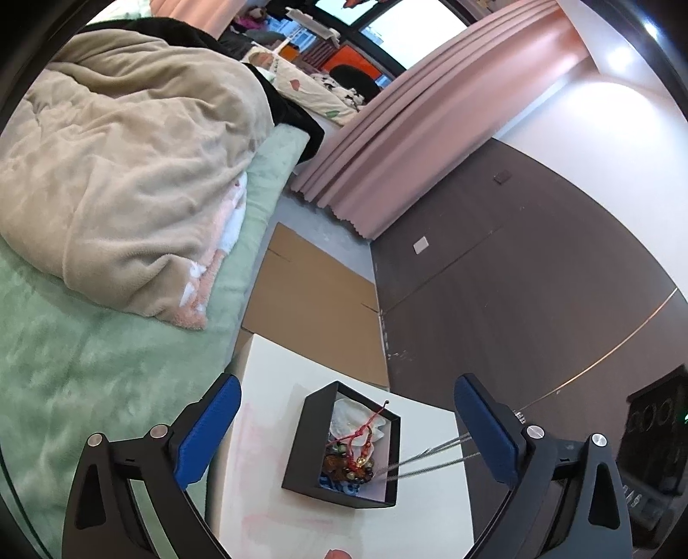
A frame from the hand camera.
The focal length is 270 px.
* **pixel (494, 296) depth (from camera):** 91 cm
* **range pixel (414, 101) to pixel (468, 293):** 105 cm
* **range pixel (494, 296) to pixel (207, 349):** 98 cm
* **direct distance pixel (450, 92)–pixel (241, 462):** 170 cm
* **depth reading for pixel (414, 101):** 110 cm
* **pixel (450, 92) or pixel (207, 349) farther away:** Pixel (450, 92)
